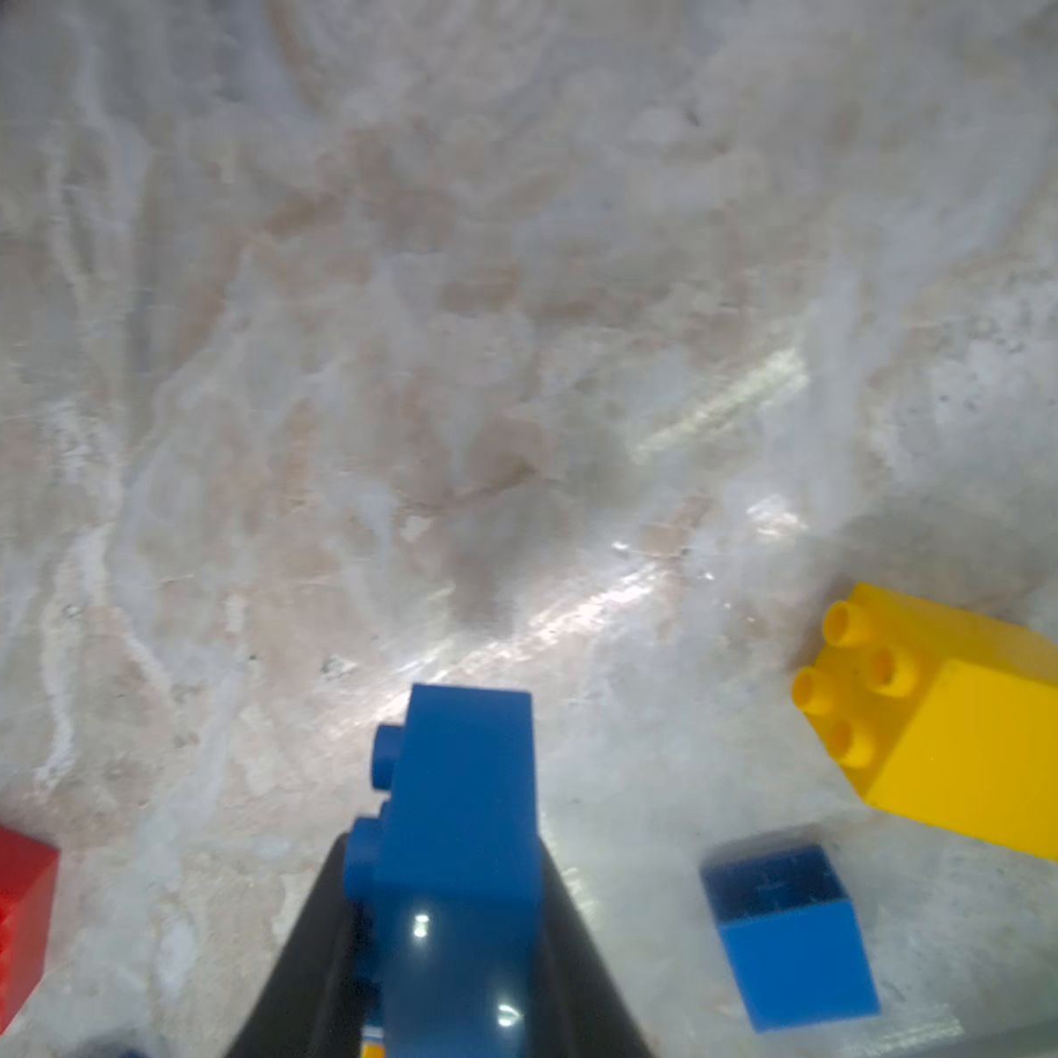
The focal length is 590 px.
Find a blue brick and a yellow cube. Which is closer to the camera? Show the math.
Blue brick: at (780, 905), depth ≈ 14.6 cm
Yellow cube: at (980, 736), depth ≈ 10.8 cm
Comparison: 10.8 < 14.6
Closer to the camera: yellow cube
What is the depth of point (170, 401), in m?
0.138
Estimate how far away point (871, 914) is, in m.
0.160
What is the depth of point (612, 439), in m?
0.128
